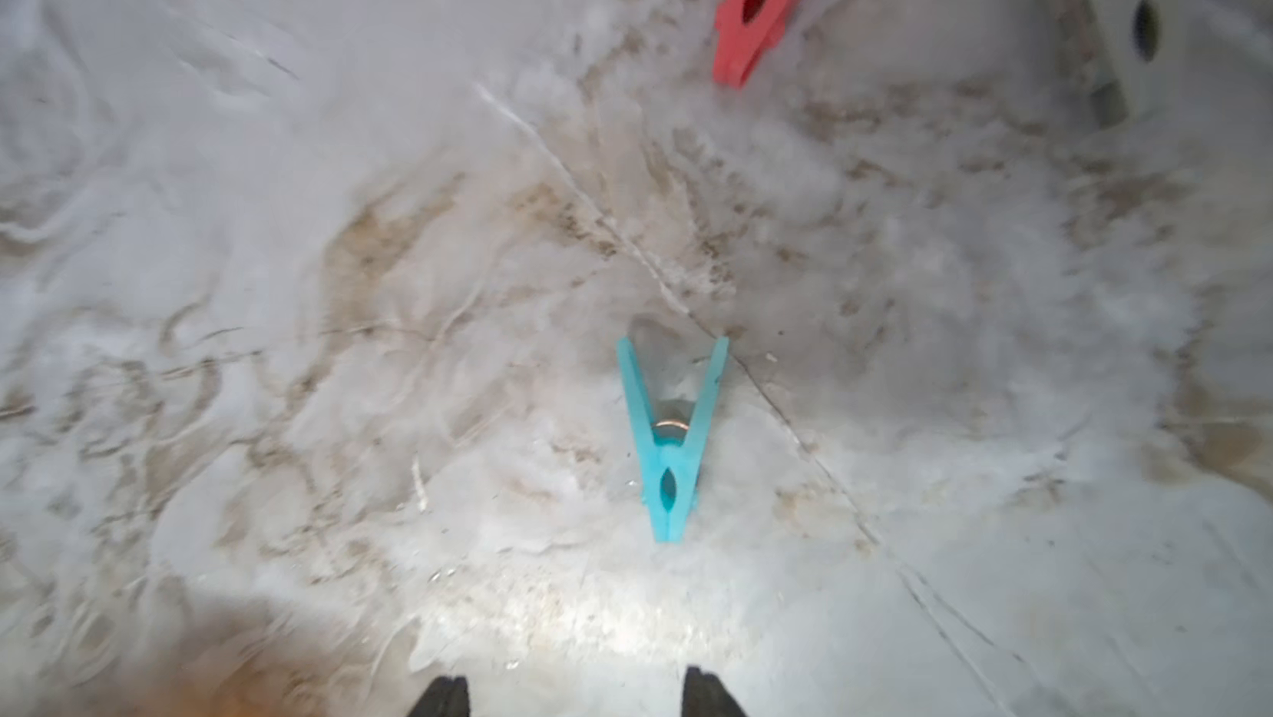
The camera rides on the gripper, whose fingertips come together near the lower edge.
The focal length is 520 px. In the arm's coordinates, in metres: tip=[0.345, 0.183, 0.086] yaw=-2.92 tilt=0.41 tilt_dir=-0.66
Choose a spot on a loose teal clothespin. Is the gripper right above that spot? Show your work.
Loose teal clothespin: at (674, 435)
Going straight down, the gripper lands at: (641, 547)
Error right in the picture ~ 0.009 m
Error up in the picture ~ 0.035 m
Picture right, in the arm's axes = (cos(yaw), sin(yaw)) = (cos(-2.92), sin(-2.92)) = (-0.976, -0.220)
Picture up, in the arm's axes = (-sin(yaw), cos(yaw)) = (0.220, -0.976)
Move = error right * picture right + error up * picture up = 0.009 * (-0.976, -0.220) + 0.035 * (0.220, -0.976) = (-0.001, -0.036) m
New position = tip + move = (0.345, 0.183) + (-0.001, -0.036) = (0.344, 0.147) m
Distance to move = sqrt((-0.001)**2 + (-0.036)**2) = 0.036 m
Lined up (within 0.02 m)? 0.036 >= 0.02, so no
